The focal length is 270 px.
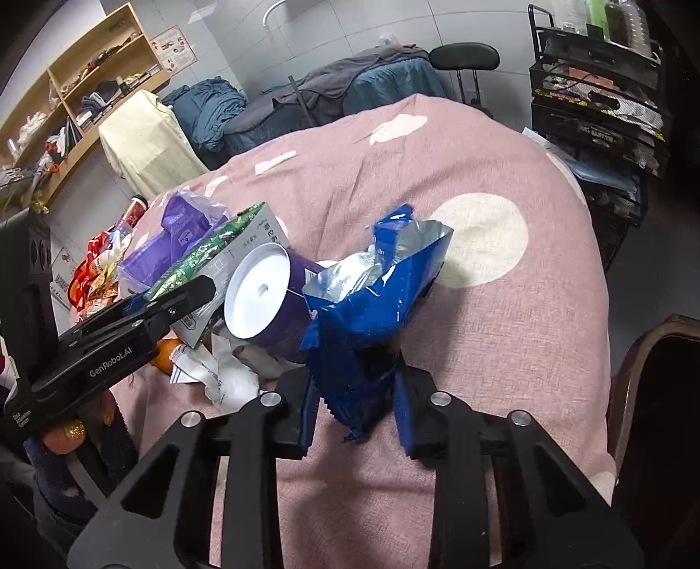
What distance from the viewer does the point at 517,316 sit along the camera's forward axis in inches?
4.34

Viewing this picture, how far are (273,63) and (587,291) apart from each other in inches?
98.70

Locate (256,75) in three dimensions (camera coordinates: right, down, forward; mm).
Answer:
(-942, -1970, 1862)

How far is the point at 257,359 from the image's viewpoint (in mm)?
177

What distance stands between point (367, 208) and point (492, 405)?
0.16m

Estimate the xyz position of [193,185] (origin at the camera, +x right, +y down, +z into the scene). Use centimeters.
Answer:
(-41.6, -25.0, 56.9)

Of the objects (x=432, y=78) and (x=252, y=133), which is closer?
(x=432, y=78)

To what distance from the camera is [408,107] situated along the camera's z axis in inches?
10.84

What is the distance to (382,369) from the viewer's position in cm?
9.6

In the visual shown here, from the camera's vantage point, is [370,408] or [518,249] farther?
[518,249]

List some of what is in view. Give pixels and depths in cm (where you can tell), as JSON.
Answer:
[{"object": "blue snack bag", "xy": [372, 307], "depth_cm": 9.3}, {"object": "dark bin", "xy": [656, 394]}]

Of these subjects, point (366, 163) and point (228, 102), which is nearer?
point (366, 163)

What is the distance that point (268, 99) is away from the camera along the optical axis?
4.312 ft

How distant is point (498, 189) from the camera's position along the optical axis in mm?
154

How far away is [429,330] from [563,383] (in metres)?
0.07

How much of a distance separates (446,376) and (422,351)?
0.02 m

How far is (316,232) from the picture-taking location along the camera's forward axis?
22.8 cm

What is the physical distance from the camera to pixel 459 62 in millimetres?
772
